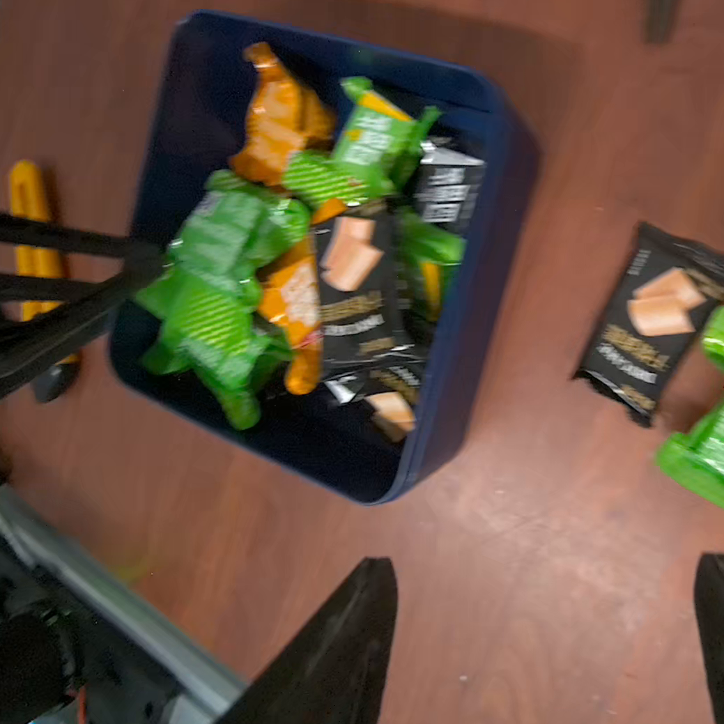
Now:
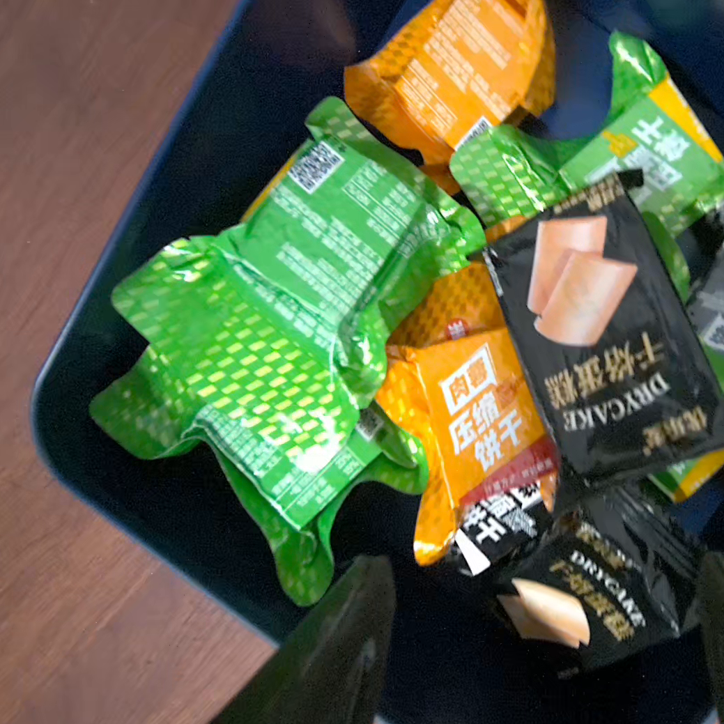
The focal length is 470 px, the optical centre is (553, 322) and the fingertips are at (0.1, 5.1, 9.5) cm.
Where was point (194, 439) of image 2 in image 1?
[184, 356]
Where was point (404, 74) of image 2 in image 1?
[250, 145]
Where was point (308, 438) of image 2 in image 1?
[233, 341]
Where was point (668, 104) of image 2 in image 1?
[372, 103]
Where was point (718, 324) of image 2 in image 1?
[429, 207]
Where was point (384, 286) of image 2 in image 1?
[252, 249]
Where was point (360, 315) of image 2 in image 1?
[241, 267]
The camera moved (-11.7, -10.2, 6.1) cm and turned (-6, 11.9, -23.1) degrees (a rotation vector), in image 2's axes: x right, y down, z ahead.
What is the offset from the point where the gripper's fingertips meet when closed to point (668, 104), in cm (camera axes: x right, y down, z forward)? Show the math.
In image 1: (372, 103)
Lens distortion: small
With the camera's turn undone = (372, 103) rotated by (6, -11.9, 23.1) degrees = (367, -68)
Shift in x = 367 − 668 = -301 px
Pixels from centre = 367 − 553 = -186 px
Depth = (focal length × move right − pixels from centre × move ahead) ÷ shift = (470 × (-11.7) − (-186) × 6.1) ÷ (-301) = (-5499 − (-1134.6)) ÷ (-301) = -4364.4 ÷ (-301) = 14.5 cm
Right of the camera ≈ 3.6 cm
Down from the camera ≈ -6.3 cm
Offset = (right, down, depth) − fingertips = (3.6, -6.3, 14.5) − (0.1, 5.1, 9.5) = (3.5, -11.4, 5.0) cm
Would closing now pinch that exact spot? no
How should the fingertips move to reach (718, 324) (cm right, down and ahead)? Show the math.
In image 1: (429, 207)
Lens distortion: small
With the camera's turn undone = (429, 207) rotated by (6, -11.9, 23.1) degrees = (387, 79)
Shift in x = 387 − 718 = -331 px
Pixels from centre = 387 − 553 = -166 px
Depth = (focal length × move right − pixels from centre × move ahead) ÷ shift = (470 × (-11.7) − (-166) × 6.1) ÷ (-331) = (-5499 − (-1012.6)) ÷ (-331) = -4486.4 ÷ (-331) = 13.6 cm
Right of the camera = (x − centre x) × depth ÷ focal length = (718 − 553) × 13.6 ÷ 470 = 4.8 cm
Down from the camera = (y − centre y) × depth ÷ focal length = (324 − 322) × 13.6 ÷ 470 = 0.1 cm
Offset = (right, down, depth) − fingertips = (4.8, 0.1, 13.6) − (0.1, 5.1, 9.5) = (4.7, -5.0, 4.1) cm
Would closing now pinch that exact spot? no
